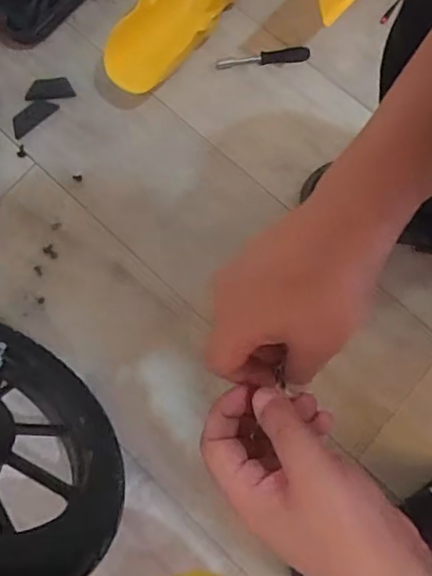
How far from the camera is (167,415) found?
0.804 metres

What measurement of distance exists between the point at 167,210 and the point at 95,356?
9.01 inches

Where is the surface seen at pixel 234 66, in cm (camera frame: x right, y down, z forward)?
(2.9, -34.5, 82.9)

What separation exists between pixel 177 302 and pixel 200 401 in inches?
5.42

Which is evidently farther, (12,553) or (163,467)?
(163,467)

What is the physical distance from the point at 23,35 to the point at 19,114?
12.4 centimetres

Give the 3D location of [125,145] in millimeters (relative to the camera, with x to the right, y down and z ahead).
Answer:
(-137, -215, 816)

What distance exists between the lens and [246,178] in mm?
821

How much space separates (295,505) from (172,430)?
522 millimetres

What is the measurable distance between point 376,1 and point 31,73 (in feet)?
1.784

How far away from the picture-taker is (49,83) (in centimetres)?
81.2

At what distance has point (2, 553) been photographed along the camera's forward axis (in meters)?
0.494

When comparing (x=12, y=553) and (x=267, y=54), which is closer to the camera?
(x=12, y=553)

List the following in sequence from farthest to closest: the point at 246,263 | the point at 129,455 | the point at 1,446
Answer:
the point at 129,455 → the point at 1,446 → the point at 246,263

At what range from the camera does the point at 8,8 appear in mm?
799

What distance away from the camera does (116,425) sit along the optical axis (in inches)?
31.28

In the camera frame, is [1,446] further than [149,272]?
No

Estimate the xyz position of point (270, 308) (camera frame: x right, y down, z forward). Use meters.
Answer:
(0.027, 0.009, 0.294)

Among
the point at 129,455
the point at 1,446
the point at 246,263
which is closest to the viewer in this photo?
the point at 246,263

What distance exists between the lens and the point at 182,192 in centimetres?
81.6

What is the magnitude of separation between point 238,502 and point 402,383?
53.5 cm

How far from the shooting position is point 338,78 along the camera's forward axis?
33.24 inches

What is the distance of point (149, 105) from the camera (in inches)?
32.29
